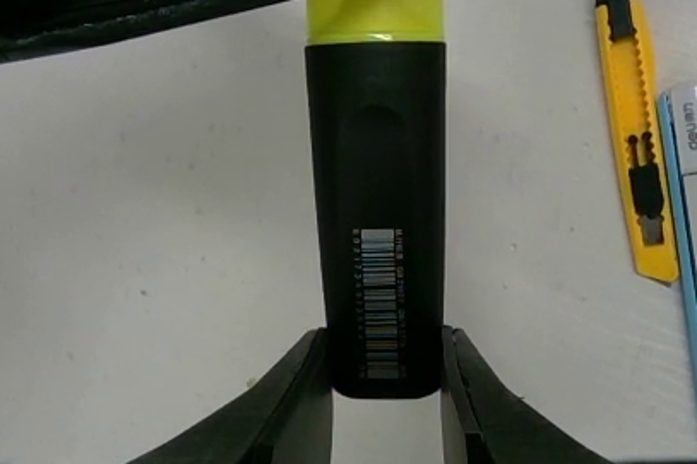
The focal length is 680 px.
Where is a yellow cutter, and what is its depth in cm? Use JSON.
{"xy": [627, 59], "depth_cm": 22.2}
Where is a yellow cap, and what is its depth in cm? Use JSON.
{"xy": [403, 7], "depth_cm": 12.1}
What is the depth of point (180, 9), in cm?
10.5
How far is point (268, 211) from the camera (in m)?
0.283
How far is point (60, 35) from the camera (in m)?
0.100
